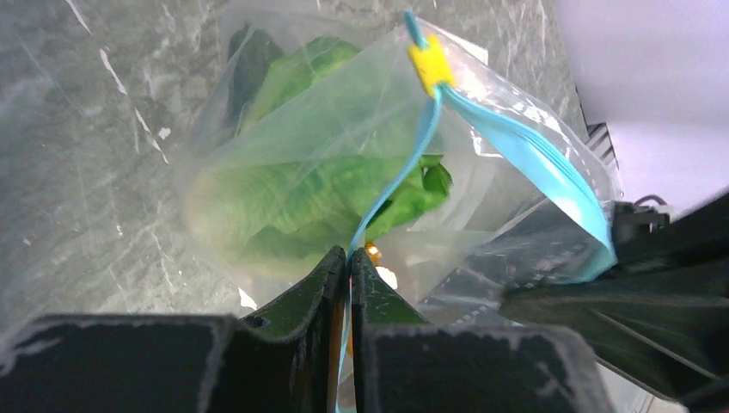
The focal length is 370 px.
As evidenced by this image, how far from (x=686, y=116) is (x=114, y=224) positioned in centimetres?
74.8

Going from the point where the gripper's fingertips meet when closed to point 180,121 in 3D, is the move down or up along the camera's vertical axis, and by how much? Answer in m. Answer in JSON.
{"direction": "up", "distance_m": 0.081}

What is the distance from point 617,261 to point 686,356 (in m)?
0.04

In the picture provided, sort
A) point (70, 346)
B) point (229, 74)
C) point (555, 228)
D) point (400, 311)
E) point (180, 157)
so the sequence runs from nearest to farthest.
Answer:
1. point (70, 346)
2. point (400, 311)
3. point (555, 228)
4. point (180, 157)
5. point (229, 74)

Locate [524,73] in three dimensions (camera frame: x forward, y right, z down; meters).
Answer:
(0.521, 0.228, -0.191)

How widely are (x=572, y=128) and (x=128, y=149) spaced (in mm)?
612

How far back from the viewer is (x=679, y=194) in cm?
62.1

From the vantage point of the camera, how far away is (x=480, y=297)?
0.584 feet

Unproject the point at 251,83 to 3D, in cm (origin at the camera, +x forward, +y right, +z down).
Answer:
(30.1, -9.1, -10.2)

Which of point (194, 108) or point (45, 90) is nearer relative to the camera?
point (45, 90)

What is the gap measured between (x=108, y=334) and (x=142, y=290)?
0.26 meters

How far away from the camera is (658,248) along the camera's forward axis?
14.2 cm

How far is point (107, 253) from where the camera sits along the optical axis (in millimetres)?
244

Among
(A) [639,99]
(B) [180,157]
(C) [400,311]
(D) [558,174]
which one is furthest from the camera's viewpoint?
(A) [639,99]

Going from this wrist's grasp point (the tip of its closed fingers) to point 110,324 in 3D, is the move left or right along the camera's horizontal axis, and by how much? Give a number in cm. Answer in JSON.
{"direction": "left", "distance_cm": 1.8}

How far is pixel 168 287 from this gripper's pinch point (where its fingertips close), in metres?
0.18

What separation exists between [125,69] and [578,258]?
29.5 cm

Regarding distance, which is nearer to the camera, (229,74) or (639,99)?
(229,74)

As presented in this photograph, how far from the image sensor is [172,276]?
0.873ft

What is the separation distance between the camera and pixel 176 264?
268 millimetres

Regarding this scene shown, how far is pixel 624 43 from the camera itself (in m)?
0.57

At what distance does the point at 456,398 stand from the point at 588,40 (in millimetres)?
734

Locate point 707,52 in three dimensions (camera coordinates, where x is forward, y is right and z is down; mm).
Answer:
(508, 475, -215)

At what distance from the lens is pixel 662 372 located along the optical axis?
0.15m

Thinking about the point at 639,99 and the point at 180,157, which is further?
the point at 639,99

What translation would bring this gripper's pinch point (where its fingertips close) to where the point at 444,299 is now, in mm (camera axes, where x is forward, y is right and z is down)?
(36, 46, 28)

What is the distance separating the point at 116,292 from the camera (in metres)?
0.25
